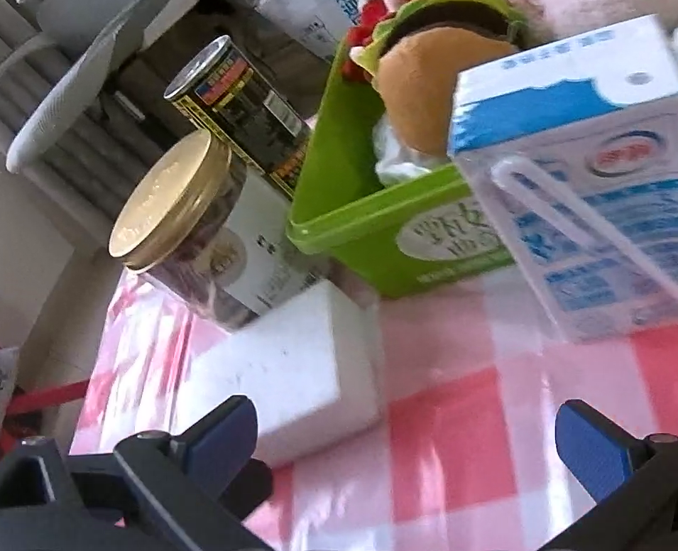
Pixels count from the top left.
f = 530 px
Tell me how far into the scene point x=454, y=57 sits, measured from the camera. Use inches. 7.3 in
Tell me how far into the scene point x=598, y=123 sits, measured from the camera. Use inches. 4.2 in
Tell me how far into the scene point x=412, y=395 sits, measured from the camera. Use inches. 8.6 in
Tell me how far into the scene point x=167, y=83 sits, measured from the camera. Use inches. 60.3 in
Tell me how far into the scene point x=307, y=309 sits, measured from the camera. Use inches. 9.6 in
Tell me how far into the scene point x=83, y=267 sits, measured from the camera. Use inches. 63.3 in
